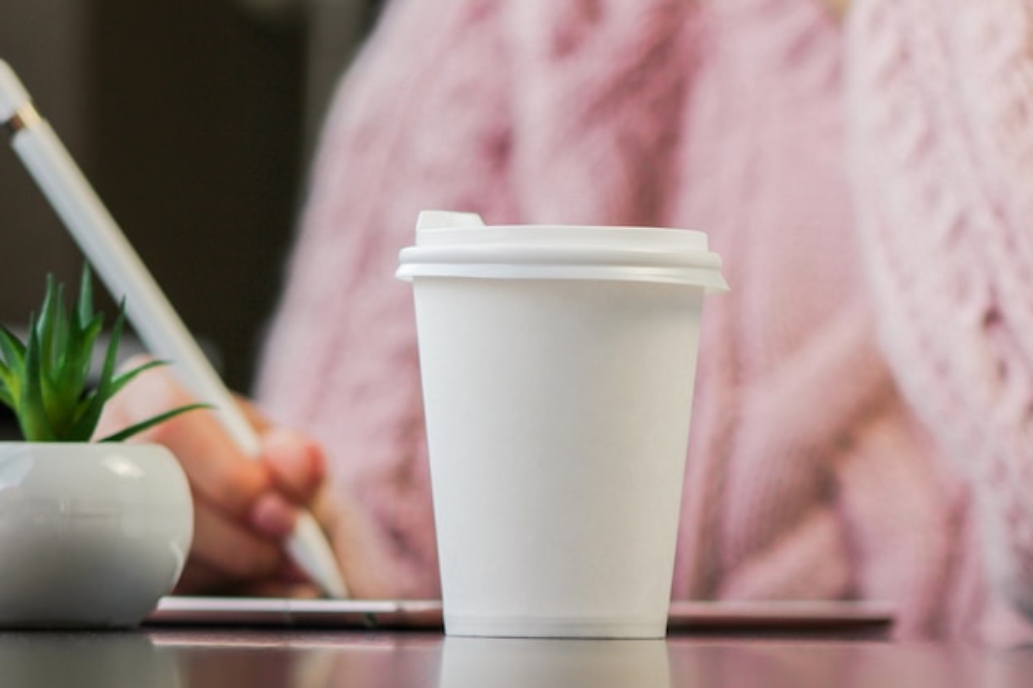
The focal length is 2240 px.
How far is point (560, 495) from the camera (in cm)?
59.2
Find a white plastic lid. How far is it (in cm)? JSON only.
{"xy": [558, 251], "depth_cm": 58.8}
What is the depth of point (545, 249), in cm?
58.8
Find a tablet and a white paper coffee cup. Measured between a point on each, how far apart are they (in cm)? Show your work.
Tablet: pixel (429, 616), depth ≈ 64.9 cm
White paper coffee cup: pixel (556, 419), depth ≈ 59.1 cm
Difference in the image plane ≈ 6.9 cm
Depth difference = 64.9 − 59.1 = 5.8 cm
Distance = √(difference in the image plane² + depth difference²) = √(6.9² + 5.8²) = 9.0 cm
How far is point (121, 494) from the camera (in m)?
0.64
